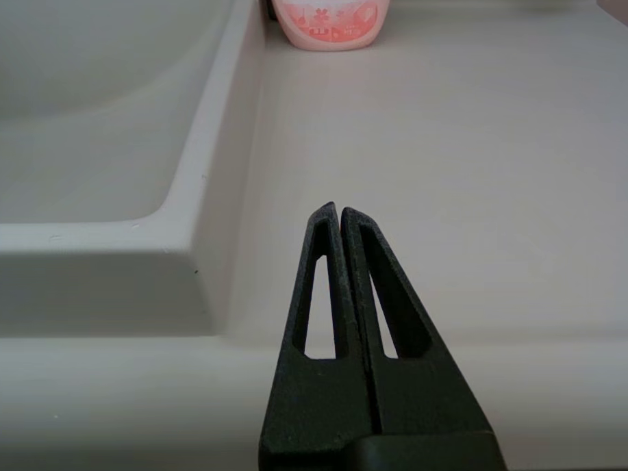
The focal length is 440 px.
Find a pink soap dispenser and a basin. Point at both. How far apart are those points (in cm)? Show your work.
Pink soap dispenser: pixel (328, 20), depth ≈ 38.2 cm
Basin: pixel (91, 86), depth ≈ 41.6 cm
Difference across the image ≈ 22.8 cm
Depth difference = 41.6 - 38.2 = 3.4 cm
Distance = √(difference across the image² + depth difference²) = √(22.8² + 3.4²) = 23.1 cm
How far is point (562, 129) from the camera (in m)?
0.310
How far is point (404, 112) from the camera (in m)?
0.329
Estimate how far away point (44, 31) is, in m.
0.398
